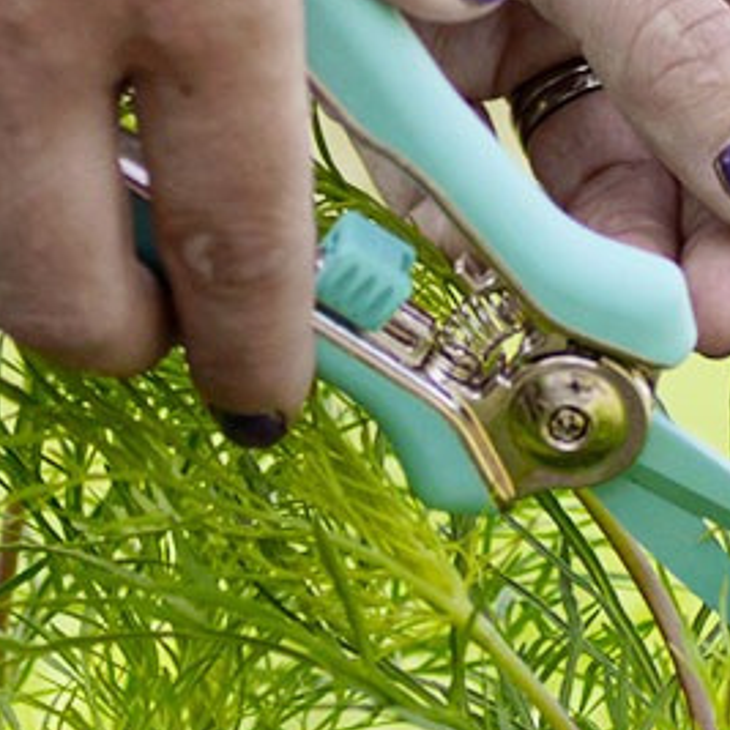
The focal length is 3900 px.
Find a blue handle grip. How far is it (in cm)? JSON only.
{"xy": [485, 176], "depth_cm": 52.5}
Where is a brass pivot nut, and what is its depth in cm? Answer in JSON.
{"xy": [570, 411], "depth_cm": 52.8}
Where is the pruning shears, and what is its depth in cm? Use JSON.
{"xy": [509, 323], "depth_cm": 53.8}
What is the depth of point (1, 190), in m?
0.49
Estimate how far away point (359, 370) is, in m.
0.53
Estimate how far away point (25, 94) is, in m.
0.49
